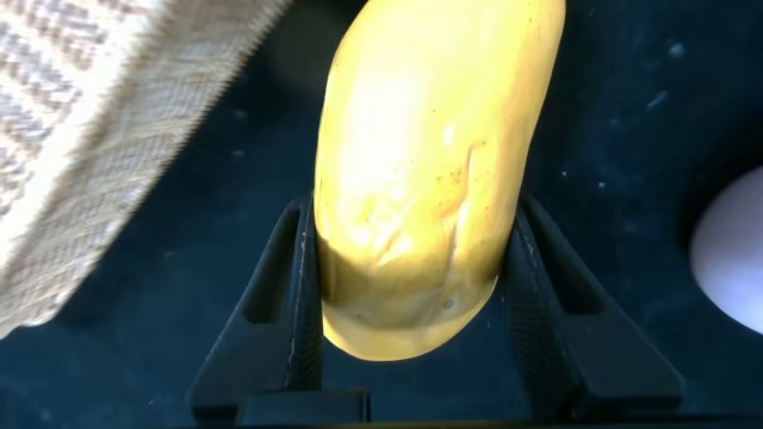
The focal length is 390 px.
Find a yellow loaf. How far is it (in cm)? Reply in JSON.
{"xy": [444, 64], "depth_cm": 8.0}
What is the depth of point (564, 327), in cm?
7.7
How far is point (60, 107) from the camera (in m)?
0.167
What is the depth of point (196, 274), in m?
0.201
